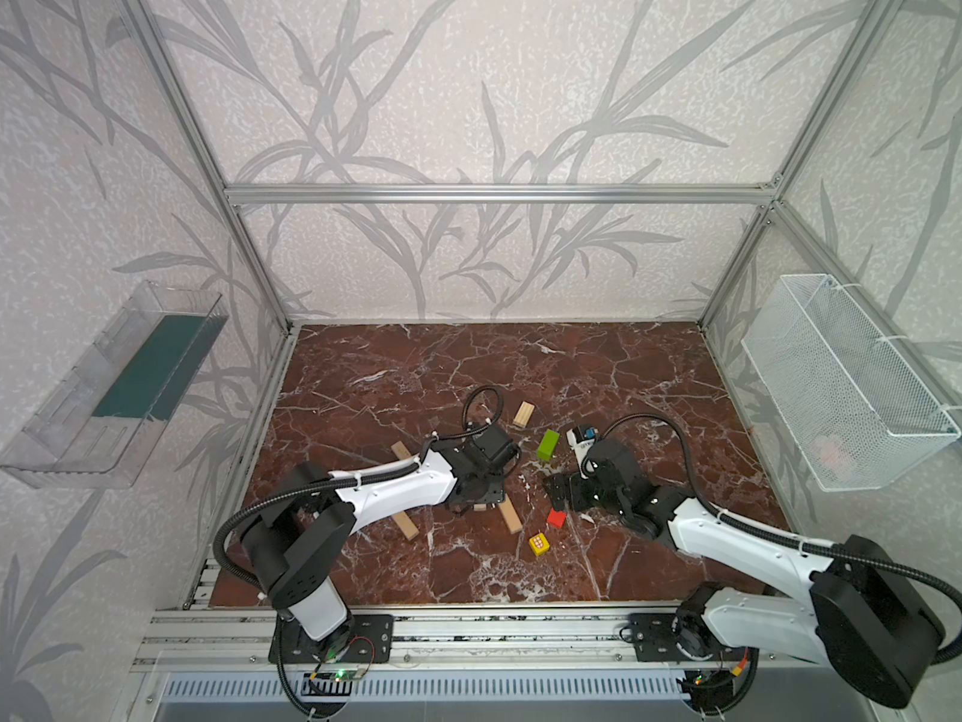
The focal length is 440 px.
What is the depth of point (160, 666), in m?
0.733
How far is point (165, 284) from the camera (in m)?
0.818
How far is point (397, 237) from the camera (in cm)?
107.7
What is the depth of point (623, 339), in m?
1.210
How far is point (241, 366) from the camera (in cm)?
108.1
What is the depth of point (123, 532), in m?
0.721
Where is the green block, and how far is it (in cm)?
(548, 443), 97.9 cm
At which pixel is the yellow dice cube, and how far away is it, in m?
(539, 544), 0.839 m
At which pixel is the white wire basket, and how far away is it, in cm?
(835, 416), 80.8 cm
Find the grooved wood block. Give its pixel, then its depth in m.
(526, 409), 1.041 m
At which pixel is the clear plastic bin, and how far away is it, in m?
(94, 426), 0.648 m
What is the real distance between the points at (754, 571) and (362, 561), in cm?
64.5
